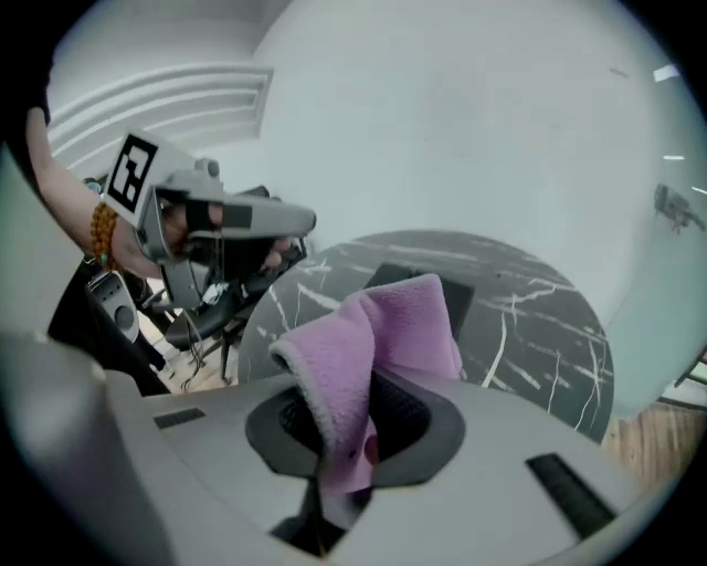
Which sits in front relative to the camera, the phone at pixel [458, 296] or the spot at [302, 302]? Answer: the phone at pixel [458, 296]
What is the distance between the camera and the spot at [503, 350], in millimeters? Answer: 185 mm
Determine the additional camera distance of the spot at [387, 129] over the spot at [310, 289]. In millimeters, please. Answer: 199 mm
